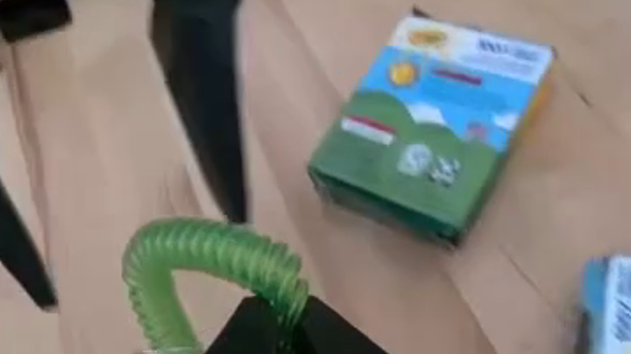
- excess range of the spot at pixel [453, 11] relative to the spot at pixel [358, 157] (cm): 6.9
- excess range of the spot at pixel [113, 110] relative to the spot at pixel [23, 280] (cm): 23.0
- excess range of the spot at pixel [406, 328] relative to the spot at pixel [286, 268] (cm): 14.6
- lens-to-spot at pixel [497, 221] distance (cm): 26.2
- spatial distance the spot at pixel [113, 110] to the spot at pixel [358, 157] (cm): 17.1
